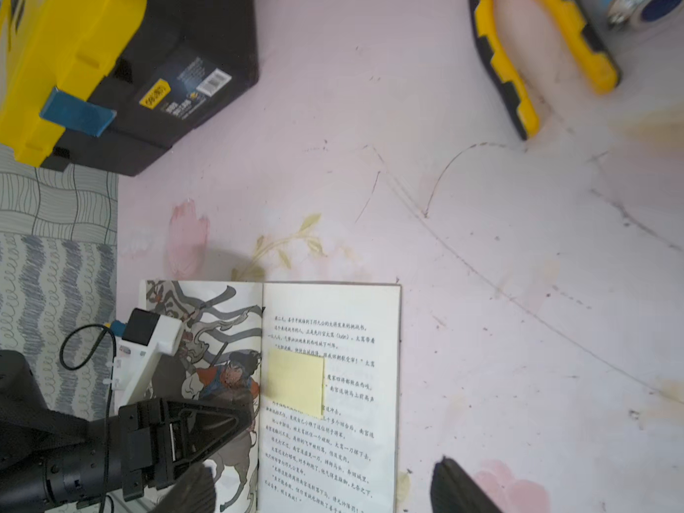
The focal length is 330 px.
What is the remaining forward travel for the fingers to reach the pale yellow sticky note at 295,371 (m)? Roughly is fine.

About 0.20 m along the axis.

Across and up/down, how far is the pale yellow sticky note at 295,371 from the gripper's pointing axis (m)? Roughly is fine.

It's 0.03 m to the left and 0.13 m down.

